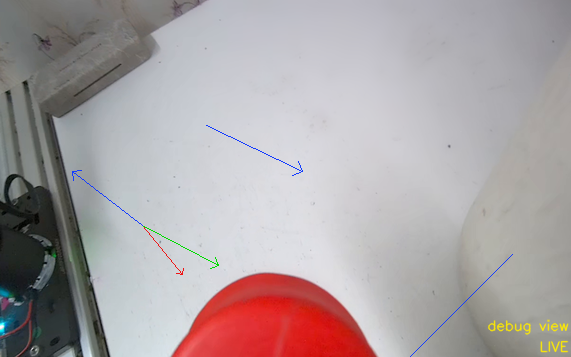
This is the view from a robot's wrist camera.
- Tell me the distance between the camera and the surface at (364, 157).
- ~345 millimetres
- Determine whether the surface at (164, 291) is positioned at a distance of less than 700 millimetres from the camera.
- Yep
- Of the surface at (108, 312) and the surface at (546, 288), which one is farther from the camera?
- The surface at (108, 312)
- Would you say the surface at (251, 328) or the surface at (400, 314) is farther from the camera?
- The surface at (400, 314)
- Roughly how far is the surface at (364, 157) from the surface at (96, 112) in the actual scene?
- ~366 millimetres
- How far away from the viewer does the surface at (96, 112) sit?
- ~446 millimetres
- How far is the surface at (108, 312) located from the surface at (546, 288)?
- ~353 millimetres
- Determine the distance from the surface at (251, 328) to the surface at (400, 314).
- ~229 millimetres
